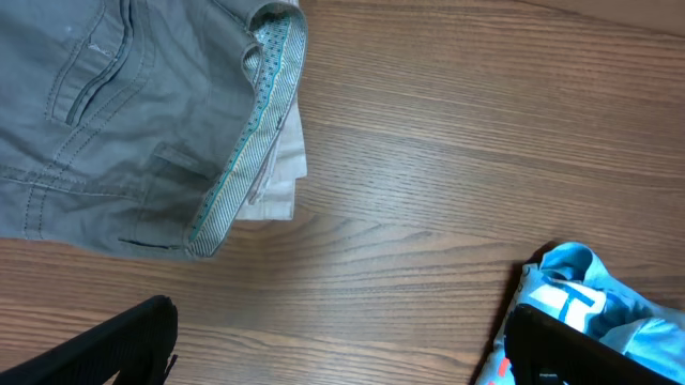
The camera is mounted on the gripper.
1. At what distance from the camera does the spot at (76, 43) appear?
approx. 24.9 cm
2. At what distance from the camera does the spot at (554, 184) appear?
approx. 37.1 cm
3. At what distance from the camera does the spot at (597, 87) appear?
approx. 37.5 cm
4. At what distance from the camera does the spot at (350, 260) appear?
approx. 34.8 cm
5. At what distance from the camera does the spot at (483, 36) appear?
approx. 36.2 cm
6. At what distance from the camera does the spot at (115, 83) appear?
approx. 25.8 cm
